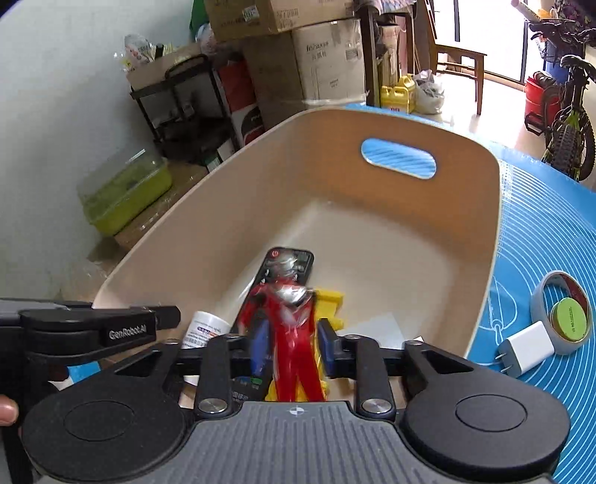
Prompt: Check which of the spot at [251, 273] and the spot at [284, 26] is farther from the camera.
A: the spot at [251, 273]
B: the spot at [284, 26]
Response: B: the spot at [284, 26]

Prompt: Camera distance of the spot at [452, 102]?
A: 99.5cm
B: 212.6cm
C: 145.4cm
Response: C: 145.4cm

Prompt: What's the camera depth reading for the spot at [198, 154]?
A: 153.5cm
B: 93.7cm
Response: B: 93.7cm

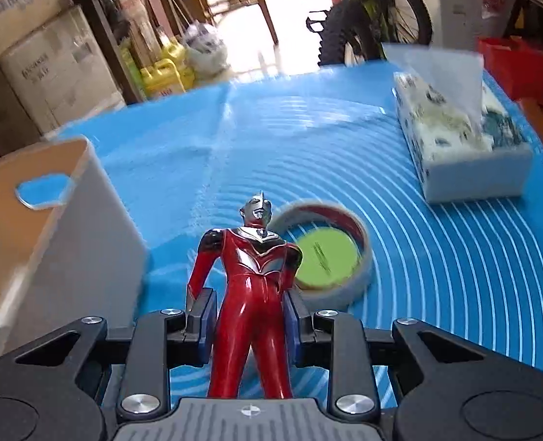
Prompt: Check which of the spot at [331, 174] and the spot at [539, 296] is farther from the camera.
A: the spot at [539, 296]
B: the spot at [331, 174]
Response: B: the spot at [331, 174]

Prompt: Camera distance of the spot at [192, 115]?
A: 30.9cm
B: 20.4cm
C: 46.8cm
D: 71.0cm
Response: C: 46.8cm

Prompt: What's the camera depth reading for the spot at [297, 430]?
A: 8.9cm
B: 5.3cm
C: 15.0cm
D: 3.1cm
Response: B: 5.3cm

